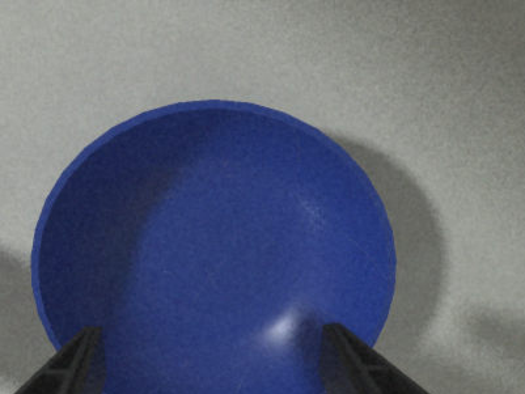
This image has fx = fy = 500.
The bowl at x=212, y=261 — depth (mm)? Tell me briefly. Approximately 232 mm.
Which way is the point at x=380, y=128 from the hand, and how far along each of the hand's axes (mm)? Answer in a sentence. Move the gripper 75 mm right, 51 mm up and 91 mm forward.
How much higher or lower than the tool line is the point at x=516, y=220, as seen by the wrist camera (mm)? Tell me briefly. 10 mm up in the wrist view.
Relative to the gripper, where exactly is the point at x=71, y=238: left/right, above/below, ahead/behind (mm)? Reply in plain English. To get to the point at x=71, y=238: 57 mm left, 9 mm up and 72 mm forward.
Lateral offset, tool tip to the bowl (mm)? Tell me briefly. 4 mm right, roughly.
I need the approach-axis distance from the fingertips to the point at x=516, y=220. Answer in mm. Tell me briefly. 88 mm along the approach axis.
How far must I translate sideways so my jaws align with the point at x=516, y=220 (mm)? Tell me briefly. Approximately 142 mm right.
